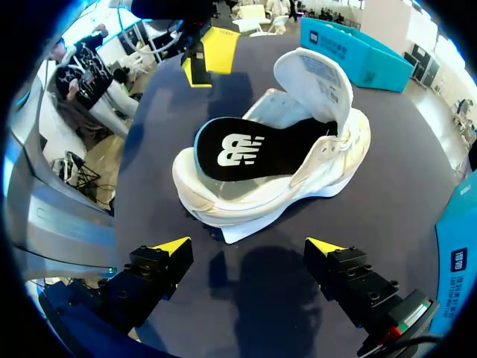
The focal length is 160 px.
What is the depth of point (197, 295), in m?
0.165
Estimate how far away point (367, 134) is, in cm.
17.1
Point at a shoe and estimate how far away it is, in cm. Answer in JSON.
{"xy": [239, 208], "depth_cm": 12.0}
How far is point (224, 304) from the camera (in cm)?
15.9
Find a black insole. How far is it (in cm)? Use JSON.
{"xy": [235, 148], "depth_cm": 13.9}
